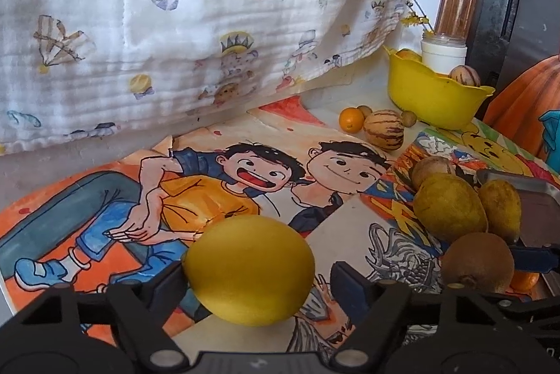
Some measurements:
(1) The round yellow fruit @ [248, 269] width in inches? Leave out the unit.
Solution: 2.2
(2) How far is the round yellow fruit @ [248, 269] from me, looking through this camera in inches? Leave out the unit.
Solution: 5.1
